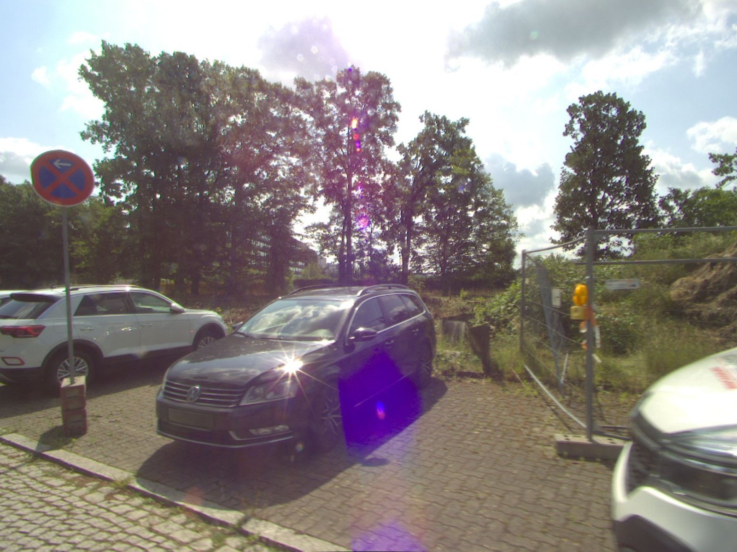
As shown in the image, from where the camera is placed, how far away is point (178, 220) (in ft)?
161

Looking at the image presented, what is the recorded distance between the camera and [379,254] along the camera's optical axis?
5083 centimetres

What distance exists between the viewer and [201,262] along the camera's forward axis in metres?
49.8

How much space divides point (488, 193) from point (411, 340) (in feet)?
148

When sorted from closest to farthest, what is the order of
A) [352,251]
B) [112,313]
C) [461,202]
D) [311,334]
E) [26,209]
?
[311,334] < [112,313] < [461,202] < [352,251] < [26,209]

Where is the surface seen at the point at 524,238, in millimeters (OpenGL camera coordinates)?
(16304, 3749, -47218)

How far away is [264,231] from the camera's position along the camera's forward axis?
5544 cm

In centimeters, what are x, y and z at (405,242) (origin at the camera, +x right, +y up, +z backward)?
(426, 370, -5231)

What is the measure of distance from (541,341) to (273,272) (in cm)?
4608

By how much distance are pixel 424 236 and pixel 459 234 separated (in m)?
4.80

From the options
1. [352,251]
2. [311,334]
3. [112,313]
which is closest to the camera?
[311,334]

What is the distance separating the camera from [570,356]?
26.6 feet

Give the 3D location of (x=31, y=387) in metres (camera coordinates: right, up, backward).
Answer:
(-5.41, -1.72, -7.21)

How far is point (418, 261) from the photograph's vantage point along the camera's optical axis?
48386 millimetres

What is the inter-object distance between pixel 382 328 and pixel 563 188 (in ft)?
165

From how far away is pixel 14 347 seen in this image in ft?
20.2

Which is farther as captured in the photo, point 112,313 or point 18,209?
point 18,209

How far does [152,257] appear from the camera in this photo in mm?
52620

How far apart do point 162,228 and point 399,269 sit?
2969cm

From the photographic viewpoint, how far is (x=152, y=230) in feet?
172

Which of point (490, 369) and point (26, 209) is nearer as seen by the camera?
point (490, 369)

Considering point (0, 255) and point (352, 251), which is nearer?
point (352, 251)

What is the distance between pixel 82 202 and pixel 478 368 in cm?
613
